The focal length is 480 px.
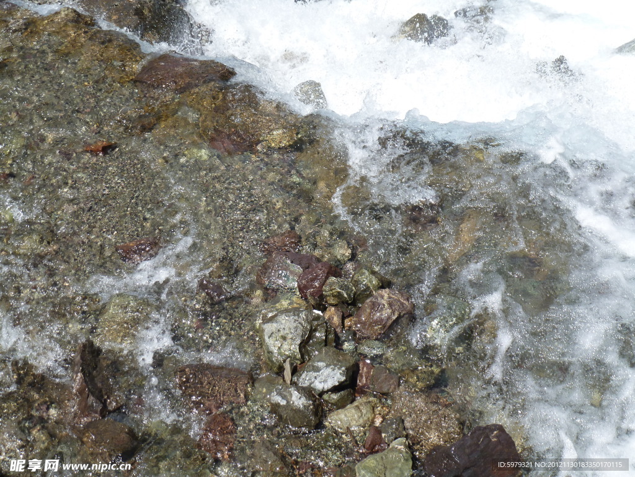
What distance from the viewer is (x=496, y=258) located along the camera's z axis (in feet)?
14.1

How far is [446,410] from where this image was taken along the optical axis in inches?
134

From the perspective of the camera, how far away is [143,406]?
136 inches

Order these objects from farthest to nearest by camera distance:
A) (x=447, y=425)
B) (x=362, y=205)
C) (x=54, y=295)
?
(x=362, y=205)
(x=54, y=295)
(x=447, y=425)

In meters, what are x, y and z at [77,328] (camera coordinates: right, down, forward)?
(-1.91, 0.71, 3.82)

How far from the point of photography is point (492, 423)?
335 centimetres

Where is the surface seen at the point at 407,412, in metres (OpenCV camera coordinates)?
(0.64, 1.23, 3.41)

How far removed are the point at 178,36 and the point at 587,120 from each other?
577 cm

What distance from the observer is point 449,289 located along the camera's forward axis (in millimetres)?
4098

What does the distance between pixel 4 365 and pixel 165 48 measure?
15.9ft

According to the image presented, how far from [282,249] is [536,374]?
231 centimetres

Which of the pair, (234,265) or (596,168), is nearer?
(234,265)

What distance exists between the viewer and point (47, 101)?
545 centimetres

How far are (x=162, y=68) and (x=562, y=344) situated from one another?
17.8 ft

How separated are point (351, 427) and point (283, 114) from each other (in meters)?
3.72

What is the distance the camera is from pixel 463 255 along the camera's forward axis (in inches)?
171

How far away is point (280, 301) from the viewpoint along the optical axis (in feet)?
13.2

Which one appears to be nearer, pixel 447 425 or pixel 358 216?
pixel 447 425

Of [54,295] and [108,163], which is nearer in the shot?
[54,295]

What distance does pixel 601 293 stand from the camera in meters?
4.07

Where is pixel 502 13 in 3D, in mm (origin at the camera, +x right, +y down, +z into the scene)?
(3051, -3705, 7914)

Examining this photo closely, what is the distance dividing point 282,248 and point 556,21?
6.57 meters

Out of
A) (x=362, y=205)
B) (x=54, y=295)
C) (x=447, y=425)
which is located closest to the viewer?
(x=447, y=425)
